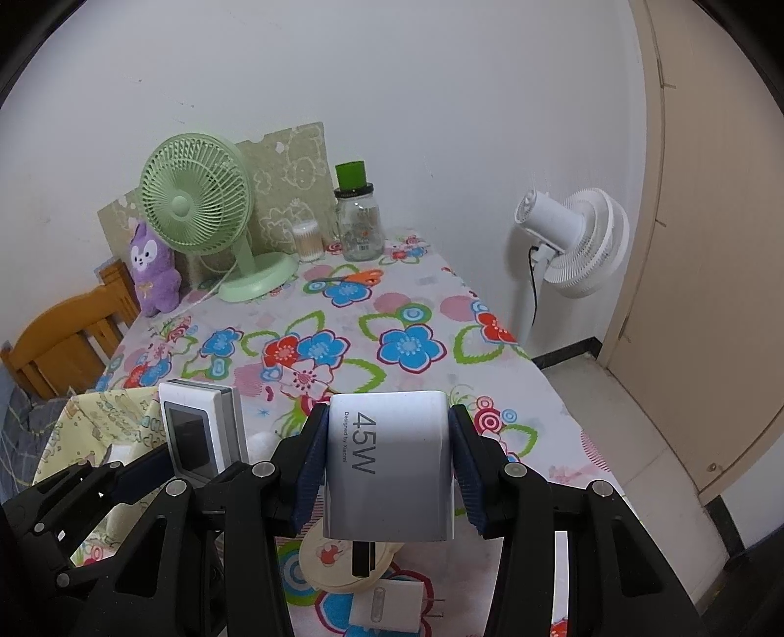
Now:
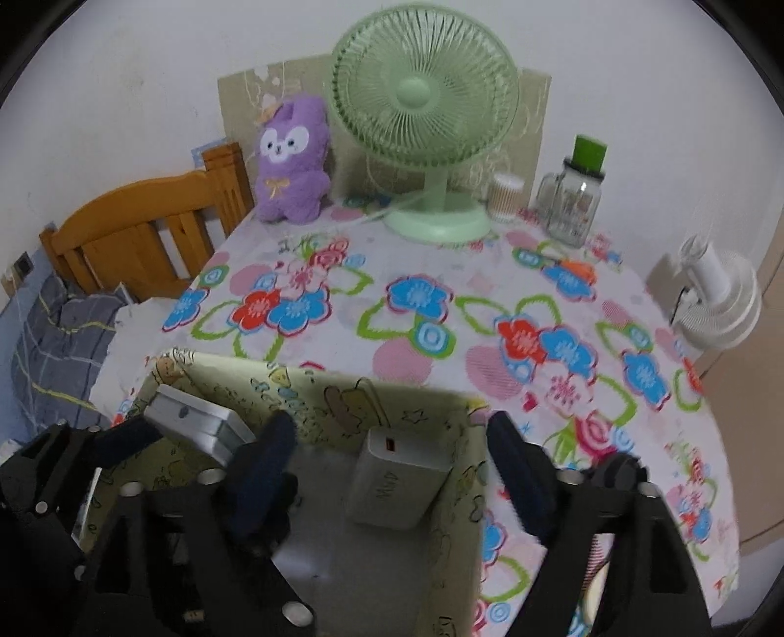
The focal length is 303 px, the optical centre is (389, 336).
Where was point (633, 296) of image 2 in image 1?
[423, 279]
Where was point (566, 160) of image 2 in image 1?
[336, 190]
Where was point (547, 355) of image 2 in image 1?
[298, 357]
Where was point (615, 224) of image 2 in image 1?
[438, 220]
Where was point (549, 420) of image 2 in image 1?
[284, 404]
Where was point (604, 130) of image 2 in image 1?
[388, 142]
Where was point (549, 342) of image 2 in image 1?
[304, 347]
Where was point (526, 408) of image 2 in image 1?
[269, 399]
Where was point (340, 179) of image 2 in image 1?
[194, 269]
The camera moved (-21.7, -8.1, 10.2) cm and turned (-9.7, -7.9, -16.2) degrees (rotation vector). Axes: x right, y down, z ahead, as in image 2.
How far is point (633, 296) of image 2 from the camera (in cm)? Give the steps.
Match in image 1: (423, 279)
Lens distortion: too large to triangulate
Depth by eye ~ 34.4 cm
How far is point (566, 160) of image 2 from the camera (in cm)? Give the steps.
Match in image 1: (336, 190)
Lens distortion: too large to triangulate
Depth by eye ~ 34.7 cm
